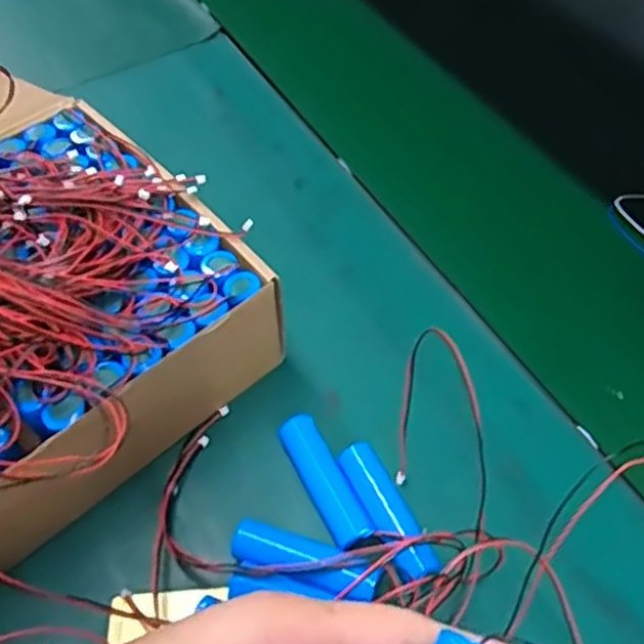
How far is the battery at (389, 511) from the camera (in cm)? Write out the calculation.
Edges: (351, 444), (424, 577)
Real size ≈ 7.1 cm
Size in pixels = √((424 - 351)² + (577 - 444)²) = 152 px
Focal length ≈ 720 px
Distance from the camera = focal length × real size / size in pixels = 720 × 7.1 / 152 = 33.6 cm
